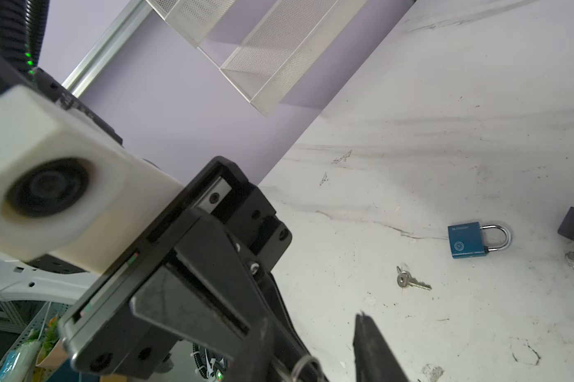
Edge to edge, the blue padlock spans 0.036 m.
